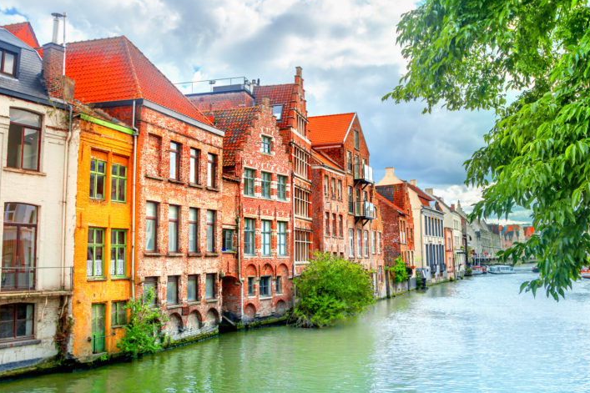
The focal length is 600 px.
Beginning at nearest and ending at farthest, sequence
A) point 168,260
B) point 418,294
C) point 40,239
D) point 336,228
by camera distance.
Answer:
1. point 40,239
2. point 168,260
3. point 336,228
4. point 418,294

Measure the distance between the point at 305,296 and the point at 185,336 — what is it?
8294 mm

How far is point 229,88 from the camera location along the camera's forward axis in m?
36.8

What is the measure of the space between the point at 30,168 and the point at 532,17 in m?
17.0

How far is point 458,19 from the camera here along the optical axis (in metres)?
6.21

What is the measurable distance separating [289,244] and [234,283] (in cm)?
567

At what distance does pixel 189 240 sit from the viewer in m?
26.6

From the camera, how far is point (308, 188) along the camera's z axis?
127ft

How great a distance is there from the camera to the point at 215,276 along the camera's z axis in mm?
28294

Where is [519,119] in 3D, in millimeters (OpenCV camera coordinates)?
(2253, -770, 5944)

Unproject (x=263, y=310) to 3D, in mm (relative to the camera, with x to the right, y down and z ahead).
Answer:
(-1643, 5960, 31885)

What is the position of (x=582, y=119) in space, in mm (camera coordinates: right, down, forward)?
(2649, -706, 5427)

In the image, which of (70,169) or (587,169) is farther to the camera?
(70,169)

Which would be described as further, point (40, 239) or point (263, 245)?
point (263, 245)

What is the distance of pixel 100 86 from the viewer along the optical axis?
24527 millimetres

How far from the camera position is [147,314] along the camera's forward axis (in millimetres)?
22469

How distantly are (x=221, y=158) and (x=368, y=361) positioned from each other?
12010 millimetres

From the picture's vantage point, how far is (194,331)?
26437 millimetres

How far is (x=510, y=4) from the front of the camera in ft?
19.7

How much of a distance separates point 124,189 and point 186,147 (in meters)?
4.02

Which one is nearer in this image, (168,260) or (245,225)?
(168,260)

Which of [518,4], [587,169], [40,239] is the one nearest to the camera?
[587,169]

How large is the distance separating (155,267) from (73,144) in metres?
6.07
